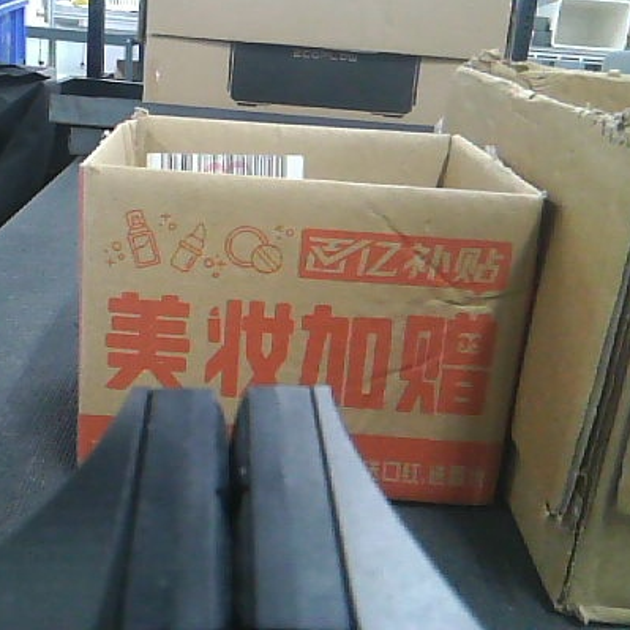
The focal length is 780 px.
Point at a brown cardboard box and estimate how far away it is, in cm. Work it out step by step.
Position in the image: (273, 26)
Opposite edges: (143, 17), (506, 43)
Apparent size = sqrt((506 - 143)^2 + (43 - 17)^2) = 364 px
Real size ≈ 47.2 cm
Depth = focal length * real size / apparent size = 780 * 47.2 / 364 = 101.1 cm
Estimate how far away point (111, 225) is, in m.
0.323
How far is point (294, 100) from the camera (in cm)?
104.9
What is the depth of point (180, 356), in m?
0.344
